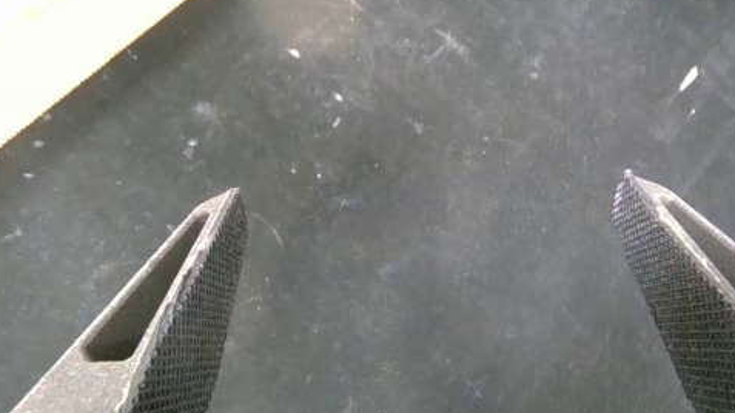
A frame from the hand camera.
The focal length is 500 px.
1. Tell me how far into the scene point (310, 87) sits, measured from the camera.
Around 29.7cm.
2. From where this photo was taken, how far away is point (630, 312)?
Around 28.4cm.
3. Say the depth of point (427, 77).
It's about 30.8cm away.
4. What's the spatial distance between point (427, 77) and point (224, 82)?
Best guess: 12.1cm.
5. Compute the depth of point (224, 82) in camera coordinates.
Looks like 29.2cm.
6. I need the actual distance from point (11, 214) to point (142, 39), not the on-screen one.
Around 11.8cm, point to point.
